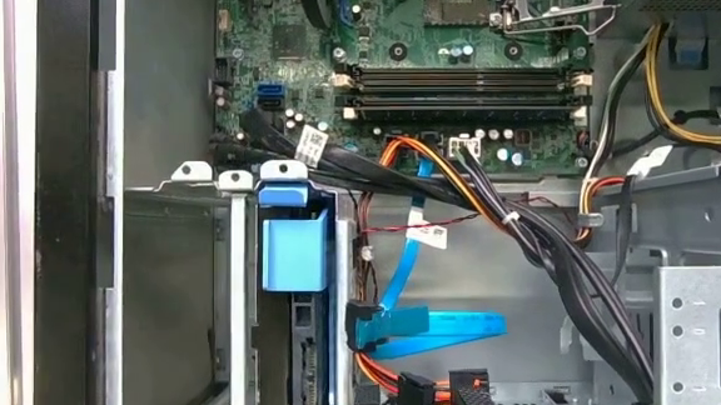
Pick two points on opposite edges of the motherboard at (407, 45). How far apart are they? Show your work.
Real size ≈ 24.5 cm
Edges: (217, 45), (590, 45)
Size in the image = 590 - 217 = 373 px
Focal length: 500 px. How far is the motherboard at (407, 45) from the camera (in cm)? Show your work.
Distance = focal length * real size / size in the image = 500 * 24.5 / 373 = 32.8 cm
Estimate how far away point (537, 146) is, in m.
0.323
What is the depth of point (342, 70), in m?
0.306
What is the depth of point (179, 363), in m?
0.267
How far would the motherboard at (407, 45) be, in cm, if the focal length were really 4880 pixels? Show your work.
Distance = focal length * real size / size in the image = 4880 * 24.5 / 373 = 320.5 cm
